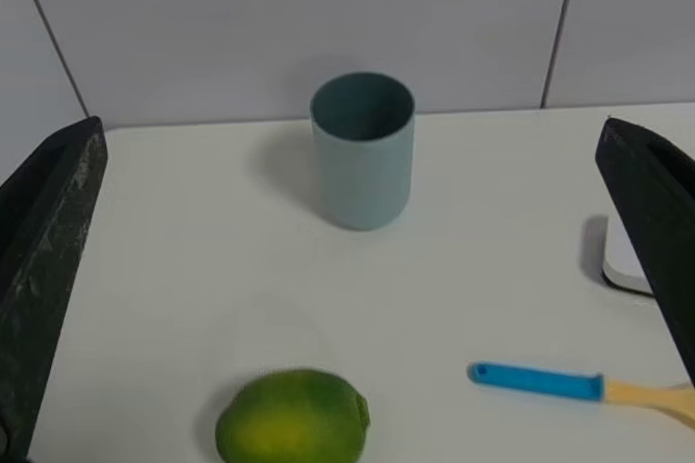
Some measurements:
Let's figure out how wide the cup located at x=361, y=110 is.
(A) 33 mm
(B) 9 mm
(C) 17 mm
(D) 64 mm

D

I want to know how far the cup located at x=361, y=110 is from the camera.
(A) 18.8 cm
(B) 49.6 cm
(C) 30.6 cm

B

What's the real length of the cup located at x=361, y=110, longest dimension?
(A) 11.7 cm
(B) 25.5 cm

A

